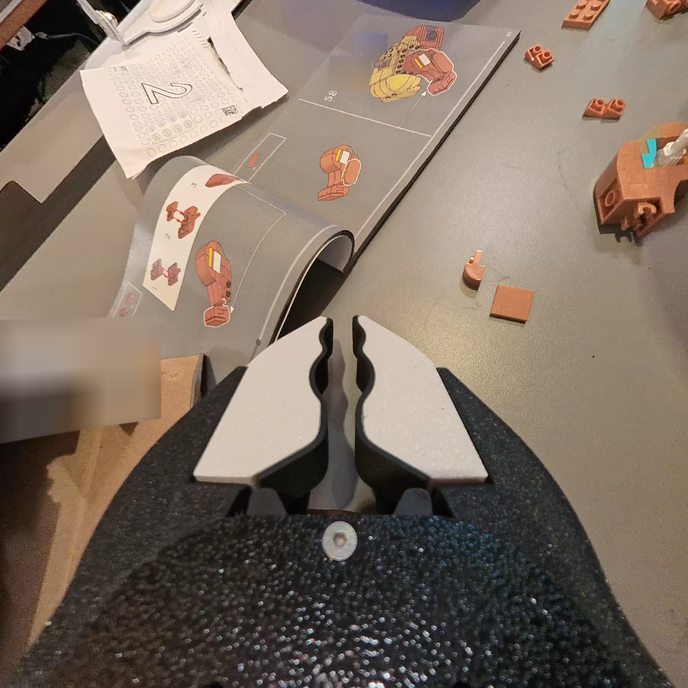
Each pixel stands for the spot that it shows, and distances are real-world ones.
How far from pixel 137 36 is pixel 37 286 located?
0.972 feet

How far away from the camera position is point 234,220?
15.5 centimetres

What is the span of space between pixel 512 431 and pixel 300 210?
143mm

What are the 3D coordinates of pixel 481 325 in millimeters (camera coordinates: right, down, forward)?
(67, -9, 142)

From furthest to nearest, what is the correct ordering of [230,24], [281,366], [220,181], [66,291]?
[230,24]
[66,291]
[220,181]
[281,366]

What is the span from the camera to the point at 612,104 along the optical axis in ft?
0.502

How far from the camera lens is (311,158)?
198 mm

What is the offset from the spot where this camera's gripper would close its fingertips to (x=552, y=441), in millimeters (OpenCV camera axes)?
(88, 51, -22)

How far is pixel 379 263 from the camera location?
0.166 metres

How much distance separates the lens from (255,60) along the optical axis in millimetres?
252

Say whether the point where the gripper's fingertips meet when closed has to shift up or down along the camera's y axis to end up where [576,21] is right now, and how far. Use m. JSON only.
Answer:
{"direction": "up", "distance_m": 0.185}

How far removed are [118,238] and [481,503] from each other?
0.972 feet

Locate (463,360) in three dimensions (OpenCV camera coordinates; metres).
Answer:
(0.057, 0.008, 0.139)

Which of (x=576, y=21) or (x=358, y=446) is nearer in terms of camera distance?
(x=358, y=446)

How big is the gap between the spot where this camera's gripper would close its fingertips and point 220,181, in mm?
111

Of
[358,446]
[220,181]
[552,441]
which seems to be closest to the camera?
[358,446]

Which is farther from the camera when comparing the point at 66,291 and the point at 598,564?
the point at 66,291

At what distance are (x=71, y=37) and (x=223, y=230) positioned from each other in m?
1.599

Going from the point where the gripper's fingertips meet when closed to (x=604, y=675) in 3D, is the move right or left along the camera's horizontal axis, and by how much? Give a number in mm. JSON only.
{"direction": "right", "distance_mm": 34}

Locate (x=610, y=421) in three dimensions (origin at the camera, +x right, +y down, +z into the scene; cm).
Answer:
(10.9, 3.1, 11.7)

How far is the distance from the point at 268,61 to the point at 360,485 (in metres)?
0.341

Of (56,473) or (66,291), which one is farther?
(66,291)

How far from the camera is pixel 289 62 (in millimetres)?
243

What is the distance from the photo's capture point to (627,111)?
0.505ft

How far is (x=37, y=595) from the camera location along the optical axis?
156mm

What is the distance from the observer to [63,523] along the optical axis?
165 mm

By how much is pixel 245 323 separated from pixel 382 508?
11.3 cm
